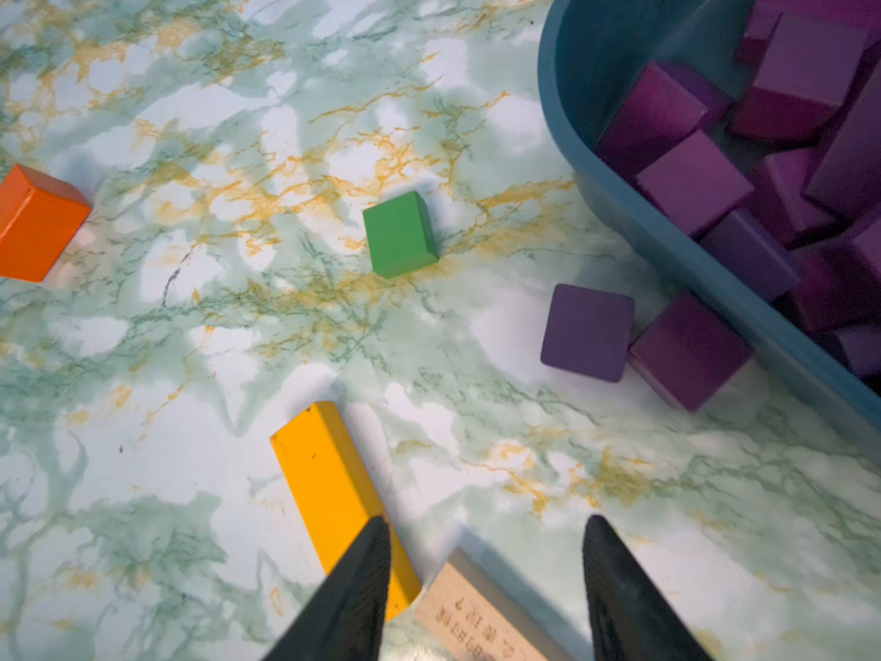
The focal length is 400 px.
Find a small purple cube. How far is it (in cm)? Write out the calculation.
Location: (588, 331)
Endpoints: (547, 323), (630, 341)
Size in the image = √((630 - 547)² + (341 - 323)²) = 85 px
True size ≈ 3.0 cm
Distance from the camera = focal length × true size / size in the image = 400 × 3.0 / 85 = 14.1 cm
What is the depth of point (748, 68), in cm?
17.4
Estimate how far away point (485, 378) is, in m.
0.183
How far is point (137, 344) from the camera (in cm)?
23.5
